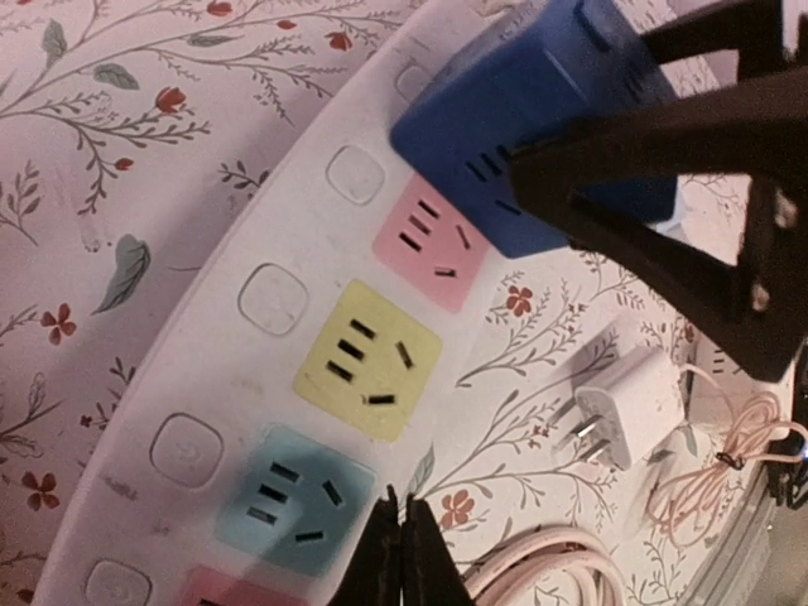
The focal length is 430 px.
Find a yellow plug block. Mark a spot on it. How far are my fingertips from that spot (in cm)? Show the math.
Where the fingertips would meet: pixel (402, 515), depth ≈ 9.4 cm
Yellow plug block: pixel (371, 360), depth ≈ 11.1 cm
Forward = object depth − fingertip depth = 11.1 − 9.4 = 1.7 cm
Right of the fingertips ≈ -0.8 cm
Down from the fingertips ≈ -3.5 cm
Straight-line distance = √(forward² + right² + down²) = √(1.7² + (-0.8)² + (-3.5)²) = 4.0 cm
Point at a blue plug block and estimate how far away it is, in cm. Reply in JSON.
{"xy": [557, 62], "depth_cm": 7.4}
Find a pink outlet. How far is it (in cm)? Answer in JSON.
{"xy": [427, 243], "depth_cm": 12.4}
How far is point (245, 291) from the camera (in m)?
0.10
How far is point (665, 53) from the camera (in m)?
0.10
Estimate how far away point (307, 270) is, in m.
0.11
